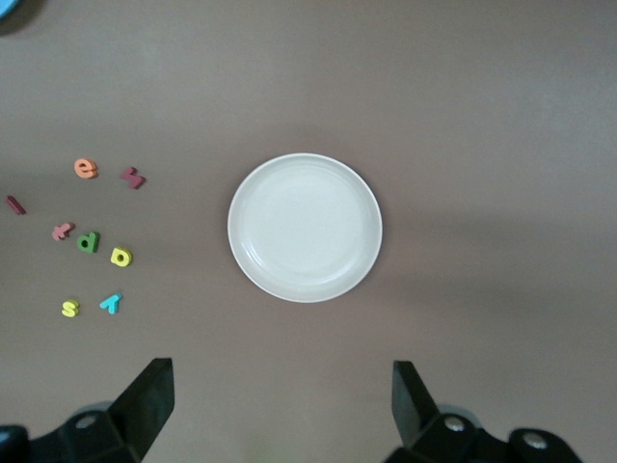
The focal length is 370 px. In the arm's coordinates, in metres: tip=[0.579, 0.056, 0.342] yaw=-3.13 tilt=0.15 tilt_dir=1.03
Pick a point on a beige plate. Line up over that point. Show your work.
Beige plate: at (305, 229)
Where the gripper would land: (320, 216)
Gap right in the image ≈ -0.020 m
Gap up in the image ≈ -0.018 m
Image right, in the arm's axes = (cos(yaw), sin(yaw)) = (cos(-3.13), sin(-3.13)) = (-1.000, -0.012)
Image up, in the arm's axes = (-sin(yaw), cos(yaw)) = (0.012, -1.000)
Move = gap right × image right + gap up × image up = -0.020 × (-1.000, -0.012) + (-0.018) × (0.012, -1.000) = (0.020, 0.018) m
New position = tip + move = (0.579, 0.056) + (0.020, 0.018) = (0.599, 0.074) m
Distance to move = √(0.020² + 0.018²) = 0.027 m
Lined up before moving (within 0.02 m)? 0.027 ≥ 0.02, so no
